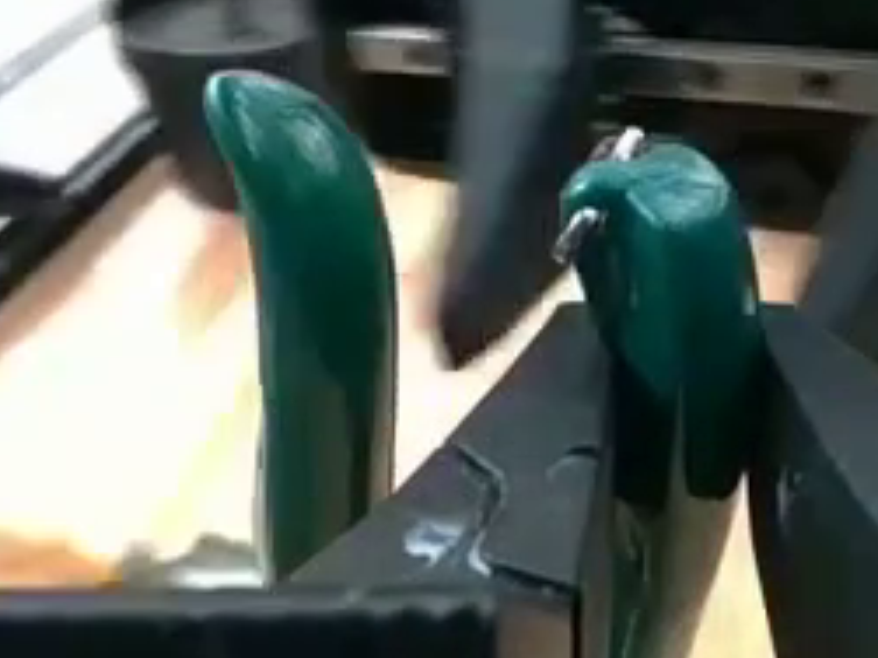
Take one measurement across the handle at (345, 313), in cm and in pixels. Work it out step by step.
Real size ≈ 1.1 cm
Edge pixels: (261, 324), (393, 308)
Apparent size = √((393 − 261)² + (324 − 308)²) = 133 px
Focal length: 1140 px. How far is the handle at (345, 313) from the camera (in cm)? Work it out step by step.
Depth = focal length × real size / apparent size = 1140 × 1.1 / 133 = 9.4 cm
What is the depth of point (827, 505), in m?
0.076
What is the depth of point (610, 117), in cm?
21.9
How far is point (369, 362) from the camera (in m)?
0.098
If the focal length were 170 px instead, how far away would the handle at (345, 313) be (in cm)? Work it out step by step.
Depth = focal length × real size / apparent size = 170 × 1.1 / 133 = 1.4 cm
